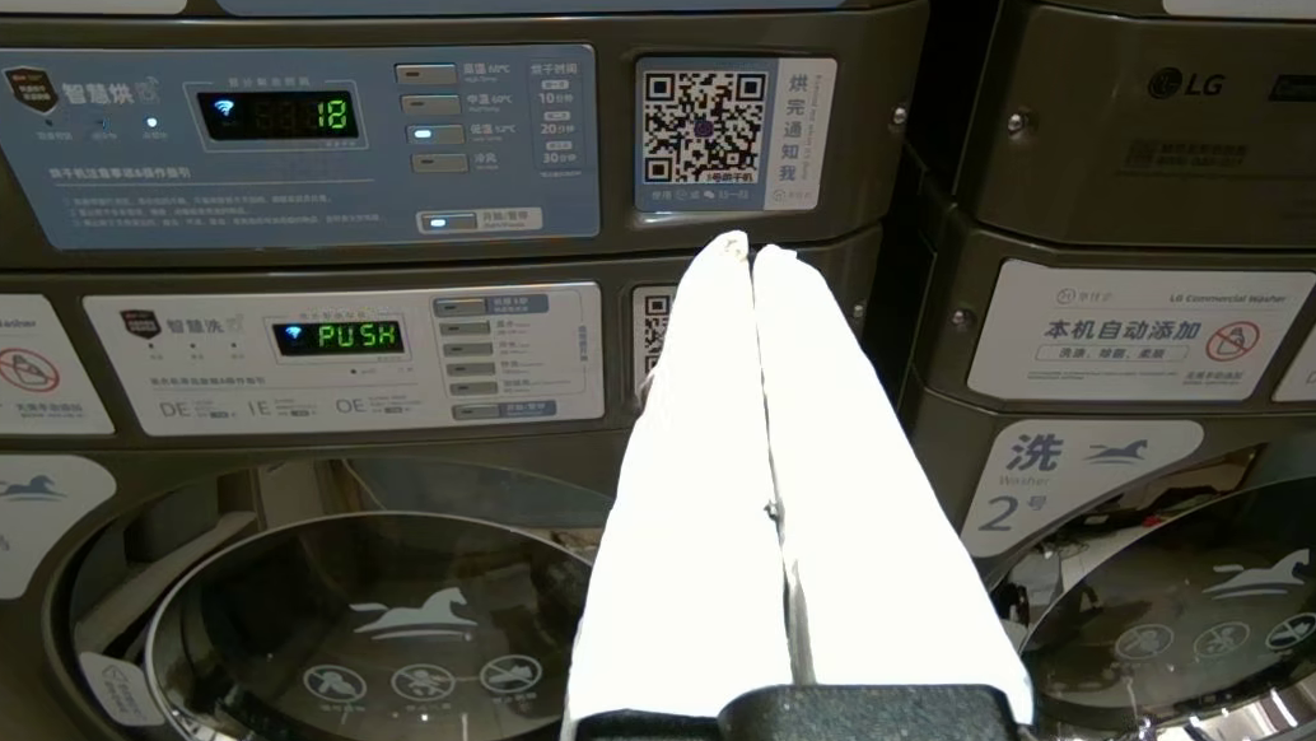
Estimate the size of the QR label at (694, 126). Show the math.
Actual size ~ 6.1 cm
Opposite edges: (642, 126), (763, 126)
Apparent size = 763 - 642 = 121 px
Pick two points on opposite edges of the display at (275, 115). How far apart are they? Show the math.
Actual size ~ 6.8 cm
Opposite edges: (203, 116), (354, 115)
Apparent size = sqrt((354 - 203)**2 + (116 - 115)**2) = 151 px
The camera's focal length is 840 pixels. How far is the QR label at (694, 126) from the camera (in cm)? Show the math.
Depth = focal length * actual size / apparent size = 840 * 6.1 / 121 = 42.3 cm
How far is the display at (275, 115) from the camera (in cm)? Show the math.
Depth = focal length * actual size / apparent size = 840 * 6.8 / 151 = 37.8 cm
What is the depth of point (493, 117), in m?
0.396
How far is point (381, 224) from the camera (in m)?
0.423
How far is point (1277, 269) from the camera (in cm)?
49.0
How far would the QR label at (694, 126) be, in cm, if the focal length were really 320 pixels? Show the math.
Depth = focal length * actual size / apparent size = 320 * 6.1 / 121 = 16.1 cm
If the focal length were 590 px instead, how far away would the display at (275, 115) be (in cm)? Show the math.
Depth = focal length * actual size / apparent size = 590 * 6.8 / 151 = 26.6 cm
